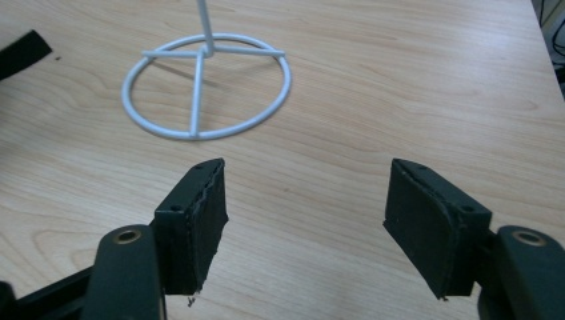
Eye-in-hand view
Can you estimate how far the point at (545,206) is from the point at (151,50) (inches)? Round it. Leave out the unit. 13
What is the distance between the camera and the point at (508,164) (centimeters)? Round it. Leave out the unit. 18
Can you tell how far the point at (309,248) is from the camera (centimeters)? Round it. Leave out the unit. 15
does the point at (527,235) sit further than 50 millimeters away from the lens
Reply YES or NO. YES
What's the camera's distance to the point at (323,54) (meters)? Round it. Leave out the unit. 0.26
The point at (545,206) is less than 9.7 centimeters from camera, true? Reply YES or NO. NO
